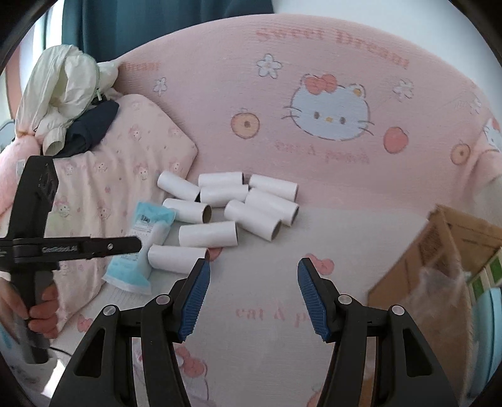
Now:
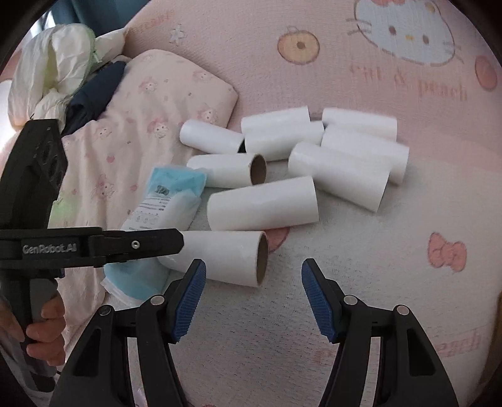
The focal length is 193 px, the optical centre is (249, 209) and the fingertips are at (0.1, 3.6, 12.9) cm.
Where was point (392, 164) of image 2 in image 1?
[284, 216]
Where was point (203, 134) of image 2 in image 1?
[173, 184]
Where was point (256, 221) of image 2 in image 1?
[204, 243]
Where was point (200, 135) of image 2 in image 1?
[171, 184]
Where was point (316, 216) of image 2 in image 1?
[236, 242]
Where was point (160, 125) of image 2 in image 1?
[143, 169]
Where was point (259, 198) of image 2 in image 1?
[206, 231]
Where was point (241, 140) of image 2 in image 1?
[198, 192]
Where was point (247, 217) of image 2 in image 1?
[199, 240]
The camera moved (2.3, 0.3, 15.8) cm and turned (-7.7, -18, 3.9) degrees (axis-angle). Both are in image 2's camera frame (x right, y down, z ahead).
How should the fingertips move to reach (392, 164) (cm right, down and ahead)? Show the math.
Match in image 1: (284, 216)
Lens distortion: too large to triangulate
Depth ~ 13.2 cm
Right of the camera ~ 12.5 cm
Down from the camera ~ -3.9 cm
Offset = (right, down, depth) - fingertips = (12.5, -3.9, 13.2) - (0.1, 3.6, 12.9) = (12.4, -7.5, 0.3) cm
Is that point where the fingertips would close? no
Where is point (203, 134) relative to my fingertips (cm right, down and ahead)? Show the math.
Match in image 1: (173, 184)
Lens distortion: too large to triangulate
Depth ~ 23.8 cm
Right of the camera ~ -6.2 cm
Down from the camera ~ -9.9 cm
Offset = (right, down, depth) - fingertips = (-6.2, -9.9, 23.8) - (0.1, 3.6, 12.9) = (-6.3, -13.5, 10.9) cm
Is that point where the fingertips would close? no
